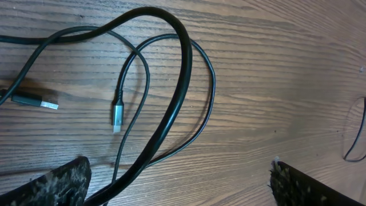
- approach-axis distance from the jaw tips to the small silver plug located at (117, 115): 3.6 inches
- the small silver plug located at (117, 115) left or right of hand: left
